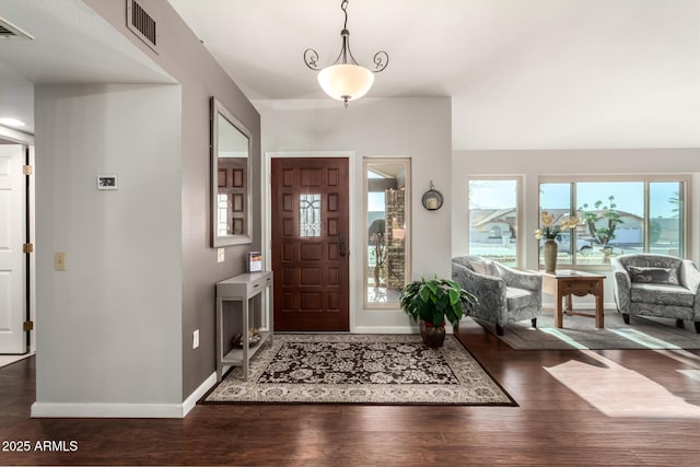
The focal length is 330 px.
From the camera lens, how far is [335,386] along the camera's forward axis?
254cm

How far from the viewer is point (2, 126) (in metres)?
3.06

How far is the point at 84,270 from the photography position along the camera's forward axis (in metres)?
2.14

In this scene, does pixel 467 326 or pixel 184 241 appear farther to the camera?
pixel 467 326

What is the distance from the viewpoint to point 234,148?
3.04 meters

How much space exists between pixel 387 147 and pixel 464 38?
1.44 metres

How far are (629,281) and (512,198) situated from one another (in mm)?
1894

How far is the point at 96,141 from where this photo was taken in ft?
7.03

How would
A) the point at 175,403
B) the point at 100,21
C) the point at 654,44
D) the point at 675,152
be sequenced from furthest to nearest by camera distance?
the point at 675,152 → the point at 654,44 → the point at 175,403 → the point at 100,21

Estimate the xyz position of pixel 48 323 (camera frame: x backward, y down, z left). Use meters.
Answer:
(-2.14, 0.59, 1.98)

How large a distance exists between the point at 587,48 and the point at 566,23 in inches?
19.0

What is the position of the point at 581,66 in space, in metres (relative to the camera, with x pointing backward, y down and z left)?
(-2.96, -1.52, -2.10)

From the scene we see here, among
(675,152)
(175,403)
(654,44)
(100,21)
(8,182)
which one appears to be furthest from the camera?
(675,152)

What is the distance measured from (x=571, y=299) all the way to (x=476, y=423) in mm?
3559

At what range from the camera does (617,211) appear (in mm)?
5297

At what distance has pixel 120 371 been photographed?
2154mm

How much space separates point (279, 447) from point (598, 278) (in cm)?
428

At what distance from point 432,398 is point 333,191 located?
2.40 metres

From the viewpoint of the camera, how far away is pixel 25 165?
10.8 ft

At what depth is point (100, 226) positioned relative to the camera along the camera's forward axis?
2146mm

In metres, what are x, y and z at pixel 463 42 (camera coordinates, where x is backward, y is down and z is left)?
(-2.65, -1.56, -0.92)

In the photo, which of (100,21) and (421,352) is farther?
(421,352)

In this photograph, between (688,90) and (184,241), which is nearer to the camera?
(184,241)
